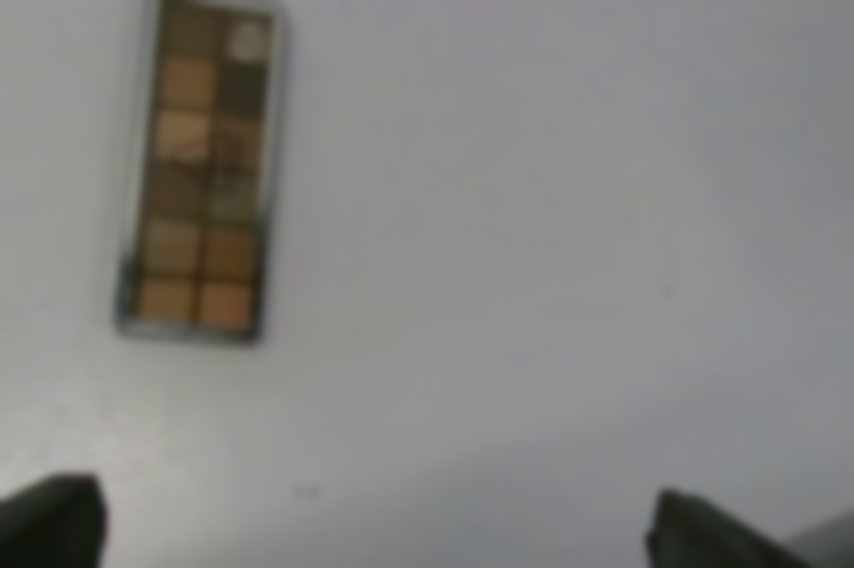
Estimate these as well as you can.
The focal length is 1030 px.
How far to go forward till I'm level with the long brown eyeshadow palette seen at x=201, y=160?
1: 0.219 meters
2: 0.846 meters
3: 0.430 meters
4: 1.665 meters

1

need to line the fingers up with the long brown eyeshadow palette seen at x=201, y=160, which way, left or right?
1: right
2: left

2

